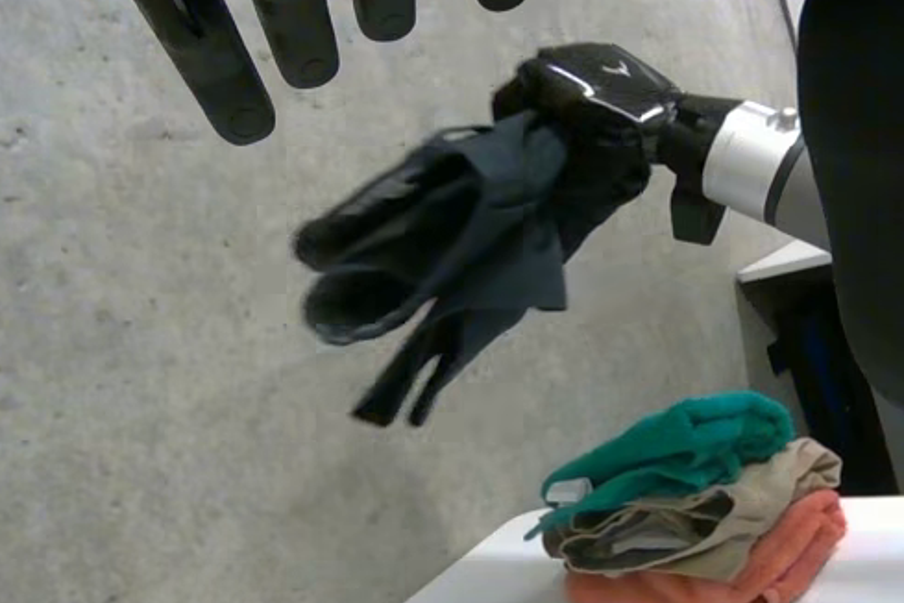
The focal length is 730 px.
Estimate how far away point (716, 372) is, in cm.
160.6
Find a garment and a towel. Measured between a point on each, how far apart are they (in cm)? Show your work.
Garment: at (694, 446), depth ≈ 58.4 cm
Towel: at (701, 535), depth ≈ 58.1 cm
Gap across the image ≈ 7.1 cm
Depth gap = 58.4 - 58.1 = 0.3 cm
Straight-line distance = √(gap across the image² + depth gap²) = √(7.1² + 0.3²) = 7.1 cm
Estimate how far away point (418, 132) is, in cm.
100.9
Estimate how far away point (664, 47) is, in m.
1.712
